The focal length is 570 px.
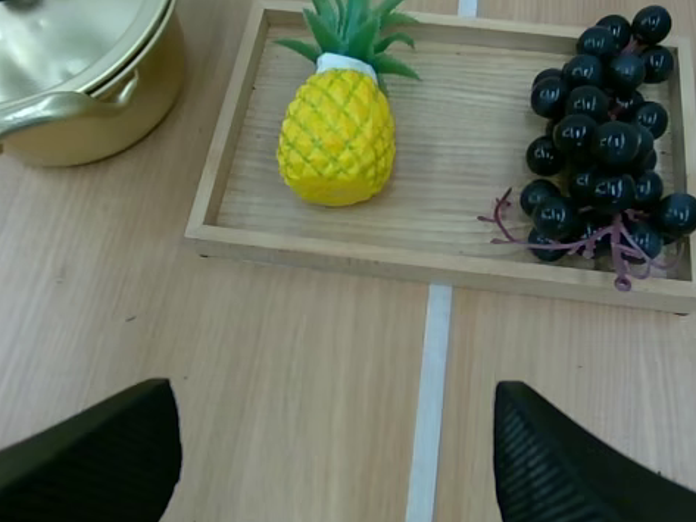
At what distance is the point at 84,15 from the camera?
11.56 inches

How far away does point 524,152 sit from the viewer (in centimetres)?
31.4

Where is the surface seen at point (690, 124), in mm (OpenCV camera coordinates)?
(187, -75, 292)

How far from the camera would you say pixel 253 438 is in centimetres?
28.5

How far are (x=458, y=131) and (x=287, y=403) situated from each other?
17.6cm

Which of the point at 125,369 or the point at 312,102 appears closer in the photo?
the point at 312,102

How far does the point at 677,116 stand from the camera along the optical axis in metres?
0.30

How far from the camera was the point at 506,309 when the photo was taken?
29.3 cm

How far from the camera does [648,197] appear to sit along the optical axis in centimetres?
26.0

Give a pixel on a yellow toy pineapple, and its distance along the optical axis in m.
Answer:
(339, 141), 0.263 m

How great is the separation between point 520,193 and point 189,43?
0.765 feet

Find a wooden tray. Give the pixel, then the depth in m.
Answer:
(455, 84), 0.334 m

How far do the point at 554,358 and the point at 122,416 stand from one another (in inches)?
9.17

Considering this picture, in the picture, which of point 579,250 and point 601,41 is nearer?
point 579,250

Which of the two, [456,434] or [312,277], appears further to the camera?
[312,277]

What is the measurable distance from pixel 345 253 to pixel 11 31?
197mm

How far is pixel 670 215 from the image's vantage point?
0.25 meters

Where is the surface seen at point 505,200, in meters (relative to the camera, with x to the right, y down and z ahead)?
(0.086, -0.033, 0.305)

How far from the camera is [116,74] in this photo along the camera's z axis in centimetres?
28.2
